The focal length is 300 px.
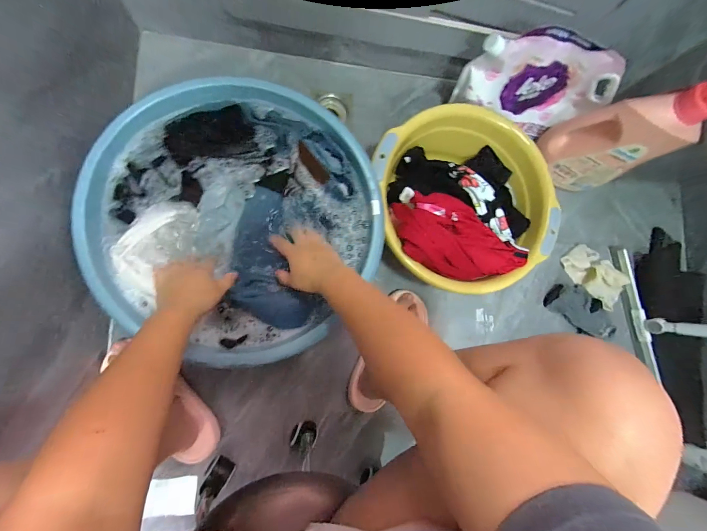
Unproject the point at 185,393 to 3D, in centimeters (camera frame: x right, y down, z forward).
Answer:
(-31.6, 24.1, 57.4)

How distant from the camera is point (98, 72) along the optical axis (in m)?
0.53

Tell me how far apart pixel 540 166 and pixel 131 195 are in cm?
76.5

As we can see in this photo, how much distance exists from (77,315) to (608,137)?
104.4 cm

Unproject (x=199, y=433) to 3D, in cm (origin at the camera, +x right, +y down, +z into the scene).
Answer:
(-29.1, 31.6, 57.5)

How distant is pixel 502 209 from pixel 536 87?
10.25 inches

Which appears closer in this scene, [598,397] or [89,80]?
[598,397]

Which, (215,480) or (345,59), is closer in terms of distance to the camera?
(215,480)

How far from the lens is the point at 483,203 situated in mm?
622

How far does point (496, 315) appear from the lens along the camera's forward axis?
0.76 meters

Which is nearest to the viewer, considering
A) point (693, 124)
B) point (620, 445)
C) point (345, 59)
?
point (620, 445)

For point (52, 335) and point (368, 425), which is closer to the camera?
point (52, 335)

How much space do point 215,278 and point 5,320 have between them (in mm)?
246

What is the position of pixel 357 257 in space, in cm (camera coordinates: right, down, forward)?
(0.6, -1.4, 53.9)

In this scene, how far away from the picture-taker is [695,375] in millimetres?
845

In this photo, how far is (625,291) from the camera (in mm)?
792

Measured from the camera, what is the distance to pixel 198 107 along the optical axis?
1.700 ft

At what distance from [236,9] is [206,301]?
24.93 inches

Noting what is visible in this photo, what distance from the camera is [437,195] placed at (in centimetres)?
55.3

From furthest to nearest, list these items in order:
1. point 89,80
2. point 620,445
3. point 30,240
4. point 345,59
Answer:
point 345,59, point 89,80, point 30,240, point 620,445

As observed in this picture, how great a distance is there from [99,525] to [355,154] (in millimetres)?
522

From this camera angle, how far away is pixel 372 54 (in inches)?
29.34

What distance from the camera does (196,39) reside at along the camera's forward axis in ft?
2.18
